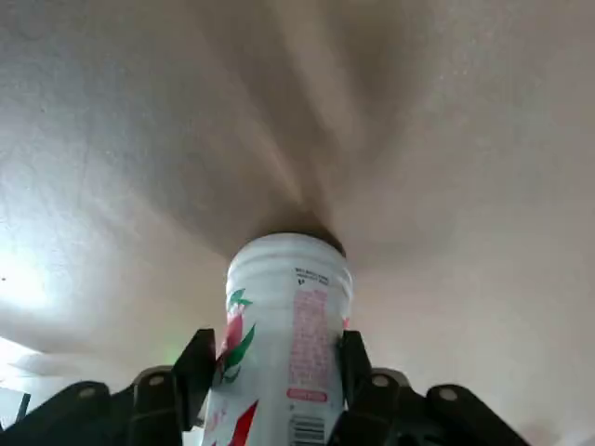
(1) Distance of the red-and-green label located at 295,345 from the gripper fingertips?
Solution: 2.4 centimeters.
